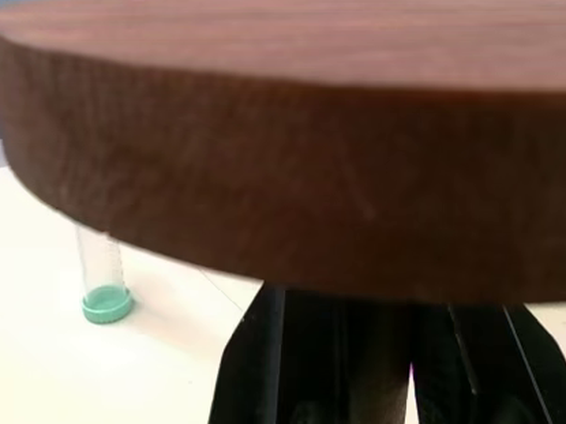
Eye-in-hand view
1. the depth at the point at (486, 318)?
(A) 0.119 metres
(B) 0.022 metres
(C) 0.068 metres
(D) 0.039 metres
C
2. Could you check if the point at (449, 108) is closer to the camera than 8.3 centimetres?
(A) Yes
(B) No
A
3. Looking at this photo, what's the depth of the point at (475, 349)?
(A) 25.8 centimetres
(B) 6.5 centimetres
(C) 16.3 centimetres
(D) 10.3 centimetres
B
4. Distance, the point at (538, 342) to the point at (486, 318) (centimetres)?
0.7 centimetres
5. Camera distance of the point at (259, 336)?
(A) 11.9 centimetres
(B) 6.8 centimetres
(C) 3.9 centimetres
B
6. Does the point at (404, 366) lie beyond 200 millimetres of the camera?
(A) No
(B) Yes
A
